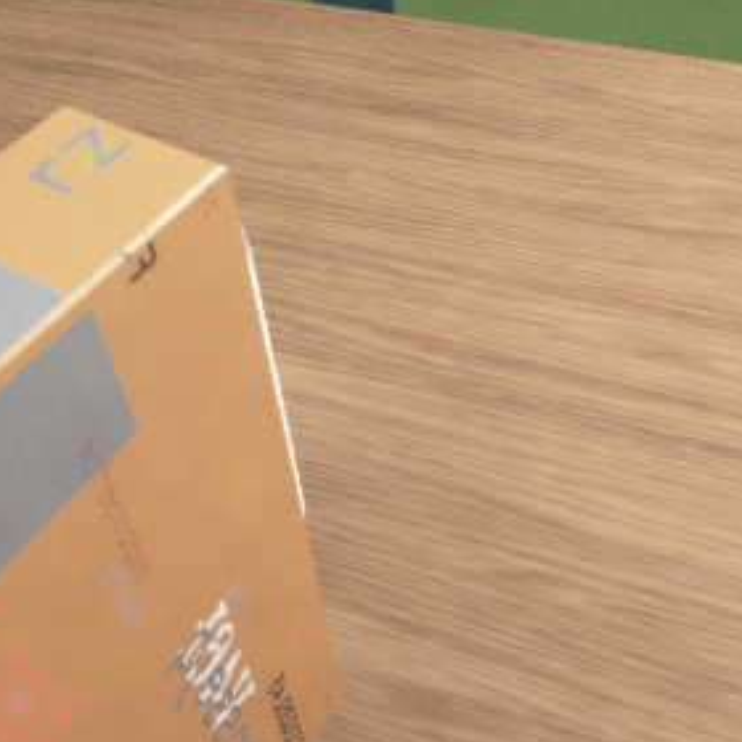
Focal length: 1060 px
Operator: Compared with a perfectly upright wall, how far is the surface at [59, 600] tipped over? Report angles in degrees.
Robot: About 0°.
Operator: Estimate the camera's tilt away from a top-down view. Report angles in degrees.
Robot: About 42°.
